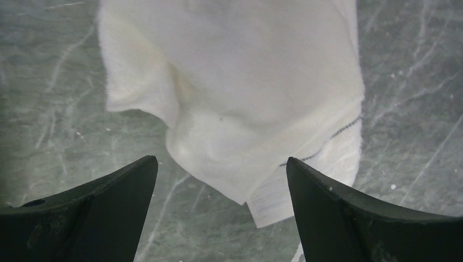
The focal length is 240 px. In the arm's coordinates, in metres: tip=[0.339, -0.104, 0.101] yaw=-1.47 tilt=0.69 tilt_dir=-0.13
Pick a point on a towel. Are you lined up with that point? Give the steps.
Towel: pixel (238, 67)
Going straight down, the gripper lands at: (207, 129)
Gap right in the picture ≈ 0.030 m
Gap up in the picture ≈ 0.061 m
Picture right, in the arm's axes = (cos(yaw), sin(yaw)) = (cos(-1.47), sin(-1.47)) = (0.101, -0.995)
Picture up, in the arm's axes = (-sin(yaw), cos(yaw)) = (0.995, 0.101)
Move = gap right × picture right + gap up × picture up = 0.030 × (0.101, -0.995) + 0.061 × (0.995, 0.101) = (0.064, -0.024) m
Target = tip + move = (0.339, -0.104) + (0.064, -0.024) = (0.403, -0.128) m
Length of the move = √(0.064² + (-0.024)²) = 0.068 m
Lined up (within 0.02 m)? 0.068 ≥ 0.02, so no
